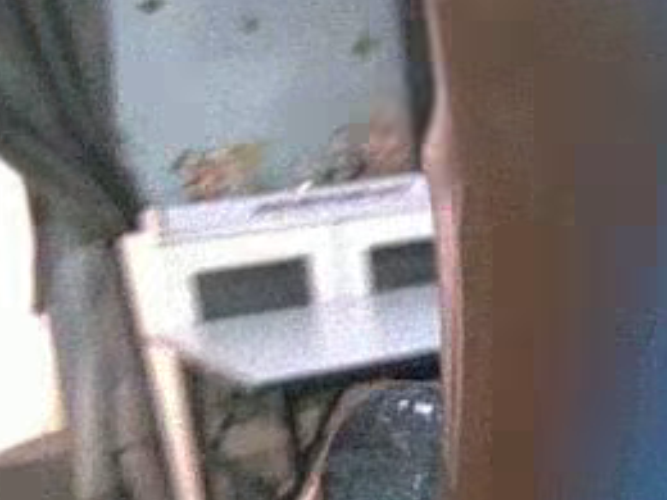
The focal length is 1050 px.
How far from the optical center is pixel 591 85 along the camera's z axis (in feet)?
0.191

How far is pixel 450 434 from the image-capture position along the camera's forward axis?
2.33 inches

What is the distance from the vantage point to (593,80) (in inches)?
2.29

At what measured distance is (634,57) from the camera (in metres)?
0.057
